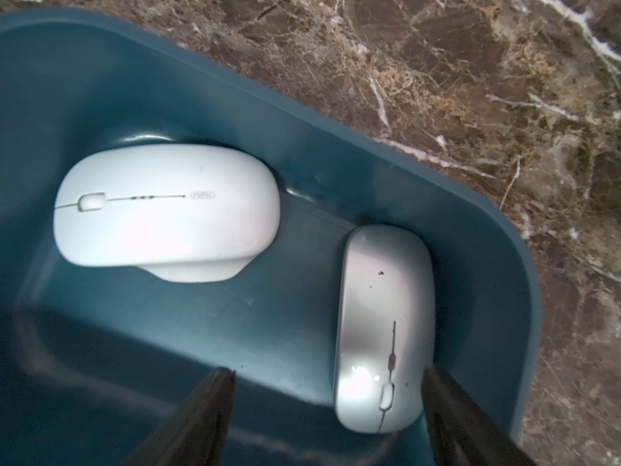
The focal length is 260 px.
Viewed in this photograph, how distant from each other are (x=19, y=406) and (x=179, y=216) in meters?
0.109

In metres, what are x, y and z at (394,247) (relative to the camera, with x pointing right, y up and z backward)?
(0.050, -0.008, -0.152)

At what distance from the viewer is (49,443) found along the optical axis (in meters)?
0.121

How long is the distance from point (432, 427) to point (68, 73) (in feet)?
0.614

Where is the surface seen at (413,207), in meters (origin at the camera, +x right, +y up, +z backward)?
(0.054, 0.012, -0.133)

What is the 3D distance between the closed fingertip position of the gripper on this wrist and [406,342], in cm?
6.5

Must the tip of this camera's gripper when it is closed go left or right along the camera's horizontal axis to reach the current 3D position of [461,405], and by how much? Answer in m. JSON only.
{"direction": "right", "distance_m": 0.036}

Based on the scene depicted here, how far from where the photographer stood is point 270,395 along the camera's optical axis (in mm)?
155

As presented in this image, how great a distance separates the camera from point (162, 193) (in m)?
0.128

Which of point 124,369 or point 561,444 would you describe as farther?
point 561,444

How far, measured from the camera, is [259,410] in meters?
0.154

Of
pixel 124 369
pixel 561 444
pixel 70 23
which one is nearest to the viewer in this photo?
pixel 70 23

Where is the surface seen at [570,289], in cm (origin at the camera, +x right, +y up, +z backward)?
(19.6, -4.0, -18.5)

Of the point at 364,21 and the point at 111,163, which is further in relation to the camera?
the point at 364,21

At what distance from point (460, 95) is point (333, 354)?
193 mm

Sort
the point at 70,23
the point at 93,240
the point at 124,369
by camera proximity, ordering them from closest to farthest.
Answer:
the point at 70,23 → the point at 93,240 → the point at 124,369

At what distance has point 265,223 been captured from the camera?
140 mm

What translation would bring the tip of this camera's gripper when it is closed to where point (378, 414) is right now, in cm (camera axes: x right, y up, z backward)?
(3.1, -4.1, -4.4)

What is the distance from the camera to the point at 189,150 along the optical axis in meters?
0.136

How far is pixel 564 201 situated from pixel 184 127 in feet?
0.890

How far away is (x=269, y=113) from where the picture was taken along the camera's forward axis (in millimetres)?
108

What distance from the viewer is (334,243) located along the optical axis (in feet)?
0.545

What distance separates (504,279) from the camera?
4.64 inches

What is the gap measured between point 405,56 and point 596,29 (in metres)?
0.181

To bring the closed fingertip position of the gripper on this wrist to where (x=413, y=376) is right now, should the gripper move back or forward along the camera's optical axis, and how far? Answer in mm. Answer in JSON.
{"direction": "forward", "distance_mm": 44}

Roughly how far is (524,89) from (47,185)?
1.032 feet
